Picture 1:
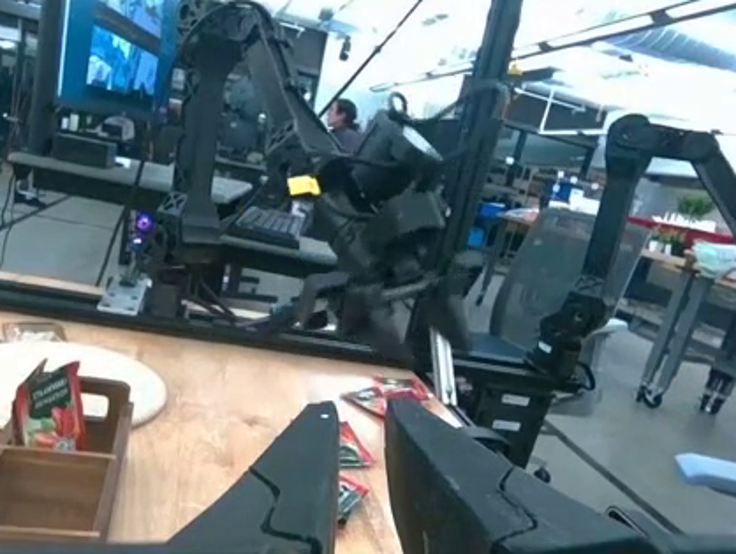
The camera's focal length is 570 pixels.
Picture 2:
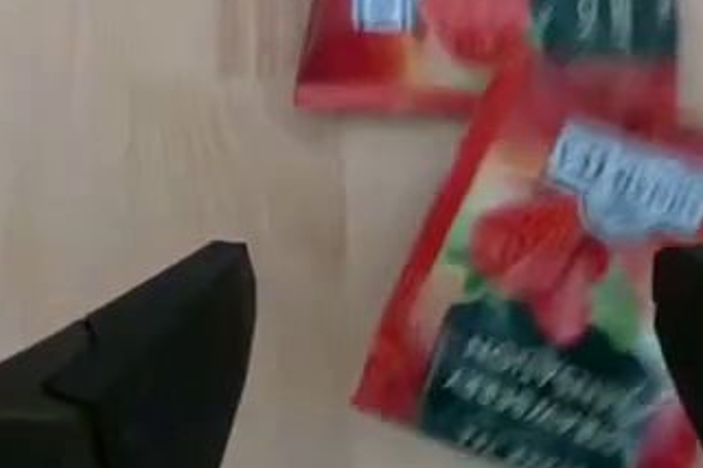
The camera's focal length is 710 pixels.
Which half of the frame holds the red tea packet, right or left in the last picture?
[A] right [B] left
[A] right
